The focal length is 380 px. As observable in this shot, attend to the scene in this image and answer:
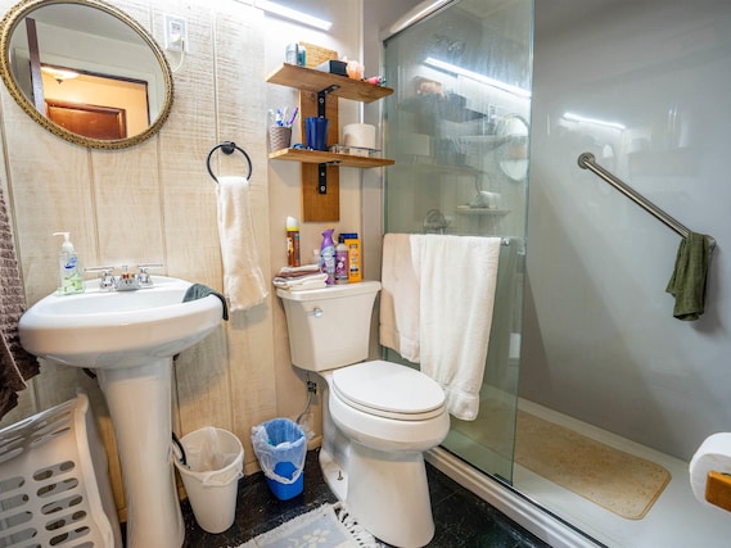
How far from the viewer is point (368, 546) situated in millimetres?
1216

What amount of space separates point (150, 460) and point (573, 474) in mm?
1545

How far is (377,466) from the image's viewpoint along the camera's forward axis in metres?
1.24

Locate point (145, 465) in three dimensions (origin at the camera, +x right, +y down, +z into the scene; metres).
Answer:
(-0.64, 0.56, 1.09)

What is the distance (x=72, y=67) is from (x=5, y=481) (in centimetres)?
115

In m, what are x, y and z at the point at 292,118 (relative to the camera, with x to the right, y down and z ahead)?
(-0.29, -0.61, 1.48)

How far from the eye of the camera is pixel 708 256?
1513 millimetres

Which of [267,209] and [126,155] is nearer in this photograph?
[126,155]

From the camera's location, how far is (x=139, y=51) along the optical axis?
1212mm

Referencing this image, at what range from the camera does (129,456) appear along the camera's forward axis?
1079 millimetres

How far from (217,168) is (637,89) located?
1.86 meters

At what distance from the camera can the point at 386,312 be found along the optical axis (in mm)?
1704

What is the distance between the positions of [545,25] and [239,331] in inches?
85.3

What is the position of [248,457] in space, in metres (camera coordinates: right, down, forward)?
(-0.48, 0.76, 1.55)

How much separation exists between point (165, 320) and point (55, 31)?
0.96 metres

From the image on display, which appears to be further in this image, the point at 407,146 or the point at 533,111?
the point at 533,111

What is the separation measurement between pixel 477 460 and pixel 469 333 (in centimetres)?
56

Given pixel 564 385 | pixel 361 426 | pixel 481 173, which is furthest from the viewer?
pixel 564 385

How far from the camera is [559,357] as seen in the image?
2.05 meters

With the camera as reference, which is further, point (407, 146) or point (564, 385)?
point (564, 385)

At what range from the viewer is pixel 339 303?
1.50m

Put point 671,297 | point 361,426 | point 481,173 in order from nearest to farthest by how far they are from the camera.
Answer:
point 361,426, point 481,173, point 671,297

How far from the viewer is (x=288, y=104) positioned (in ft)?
5.02
